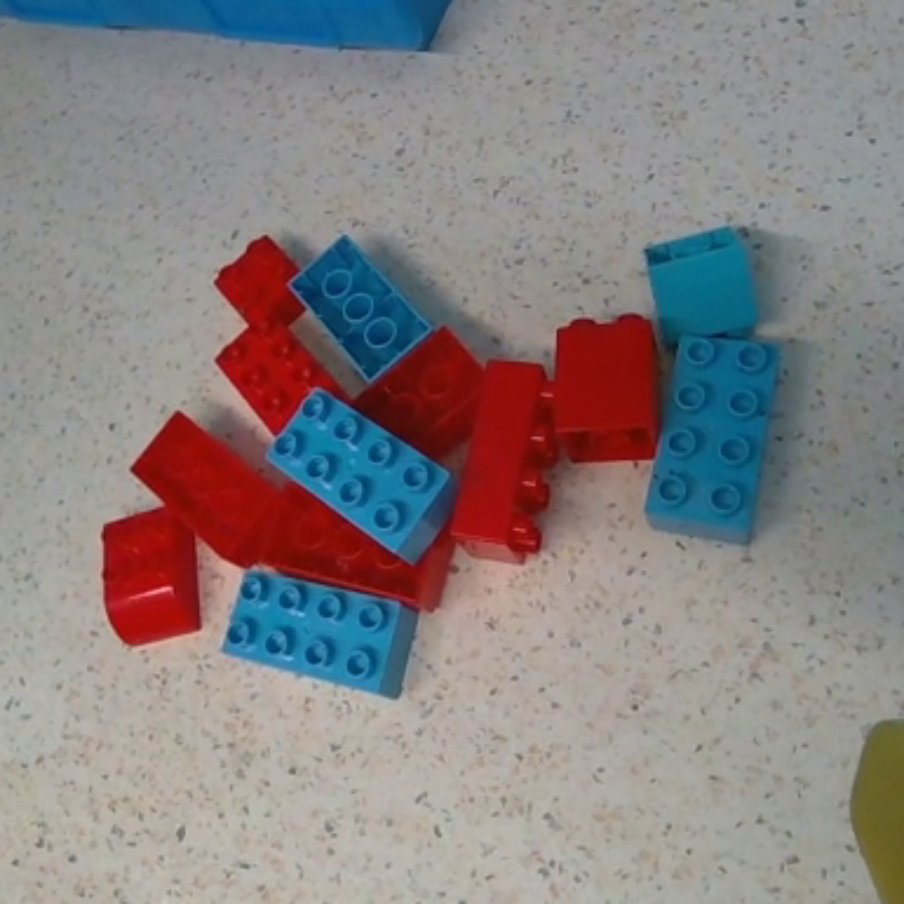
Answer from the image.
[INFO] the blue brick seen at (712, 452) sideways distance from gripper: right 10.2cm
[INFO] TCP to the red lego seen at (606, 416) along tool axis: 20.0cm
[INFO] tool tip to the blue brick seen at (712, 452) along axis: 19.0cm
[INFO] tool tip to the red rectangular plastic brick seen at (200, 477) along axis: 24.4cm
